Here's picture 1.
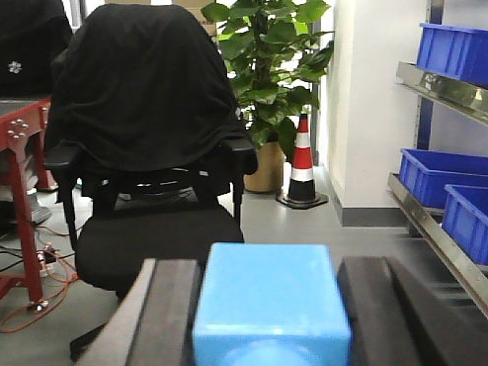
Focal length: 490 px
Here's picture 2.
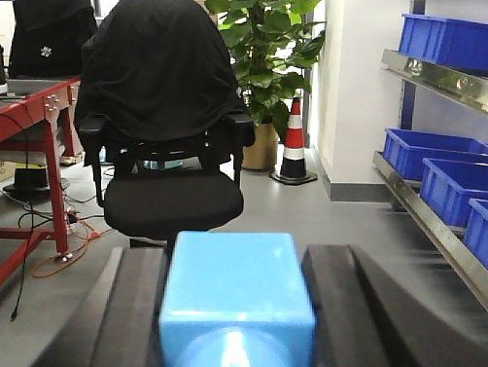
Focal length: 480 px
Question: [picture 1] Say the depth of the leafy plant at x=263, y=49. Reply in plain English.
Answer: 8.8ft.

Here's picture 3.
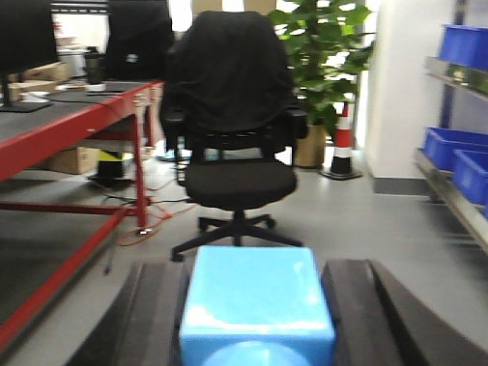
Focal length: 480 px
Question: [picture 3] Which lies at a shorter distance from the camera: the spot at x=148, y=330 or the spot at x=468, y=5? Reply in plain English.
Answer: It's the spot at x=148, y=330.

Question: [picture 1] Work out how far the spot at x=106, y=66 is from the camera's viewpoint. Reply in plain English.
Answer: It's roughly 5.5ft from the lens.

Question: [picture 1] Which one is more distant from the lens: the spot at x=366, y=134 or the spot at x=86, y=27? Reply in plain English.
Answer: My answer is the spot at x=366, y=134.

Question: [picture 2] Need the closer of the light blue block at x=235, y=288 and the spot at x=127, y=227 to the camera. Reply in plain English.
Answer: Should be the light blue block at x=235, y=288.

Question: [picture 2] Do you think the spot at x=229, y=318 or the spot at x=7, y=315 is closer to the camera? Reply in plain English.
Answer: Looks like the spot at x=229, y=318.

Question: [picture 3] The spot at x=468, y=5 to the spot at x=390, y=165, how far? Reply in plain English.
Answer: I'd say 3.1ft.

